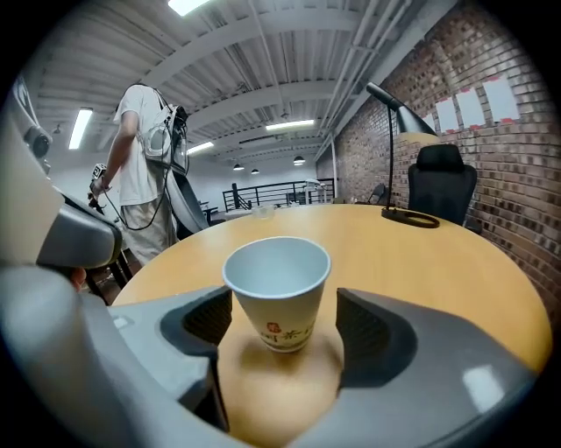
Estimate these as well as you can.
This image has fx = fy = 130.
Work out how far pixel x=170, y=288 is from the camera's viewpoint. In centimetres, please. -> 18.5 cm.
Between pixel x=229, y=142 and pixel x=364, y=196, which is nearer the lens? -> Pixel x=364, y=196.
Distance of pixel x=227, y=281 from the lens (centimetres)? -> 7.0 cm.
In this picture, how far from the camera is pixel x=330, y=342 (centimetres)? -> 9.6 cm.
Depth estimate for pixel x=387, y=242, please. In centimetres, please. -> 25.5 cm.
How far away from the viewer does pixel x=215, y=240 sit (centimetres)? -> 40.8 cm.
For the log: distance between pixel x=229, y=142 and pixel x=387, y=242 (centimetres)? -> 500.8 cm.
Pixel x=364, y=196 is how far from pixel x=170, y=288 (centimetres)? -> 319.2 cm.
